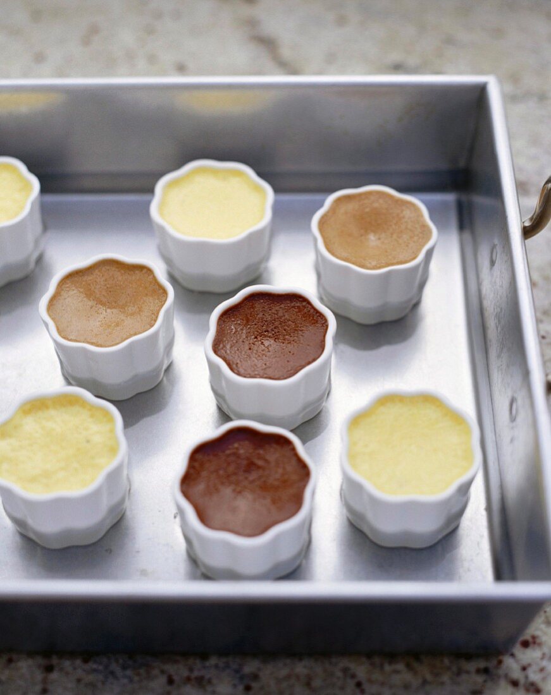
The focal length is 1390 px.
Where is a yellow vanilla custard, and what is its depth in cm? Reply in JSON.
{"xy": [410, 445], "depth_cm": 65.3}
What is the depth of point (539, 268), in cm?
79.7
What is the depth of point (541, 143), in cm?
86.3
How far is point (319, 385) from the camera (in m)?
0.686
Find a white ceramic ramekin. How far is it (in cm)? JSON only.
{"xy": [243, 548], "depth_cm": 61.2}
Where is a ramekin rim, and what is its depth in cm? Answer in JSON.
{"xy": [412, 497], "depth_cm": 62.4}
